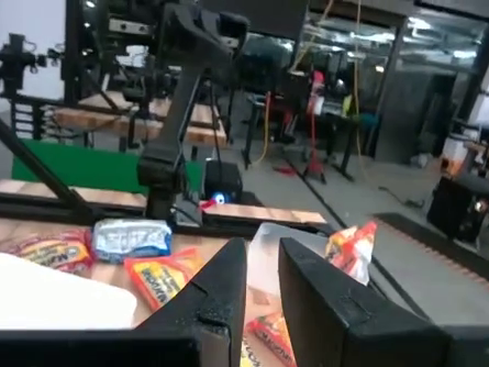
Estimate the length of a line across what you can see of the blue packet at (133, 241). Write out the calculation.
True span ≈ 12.5 cm
Endpoints: (92, 241), (170, 241)
Span in pixels = 170 − 92 = 78 px
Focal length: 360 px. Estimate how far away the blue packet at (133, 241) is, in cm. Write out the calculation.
Depth = focal length × true span / span in pixels = 360 × 12.5 / 78 = 57.7 cm
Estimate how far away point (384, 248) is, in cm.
278.4
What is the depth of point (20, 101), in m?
1.76
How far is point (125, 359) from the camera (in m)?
0.04
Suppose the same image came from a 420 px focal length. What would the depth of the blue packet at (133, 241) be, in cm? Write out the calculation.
Depth = focal length × true span / span in pixels = 420 × 12.5 / 78 = 67.3 cm
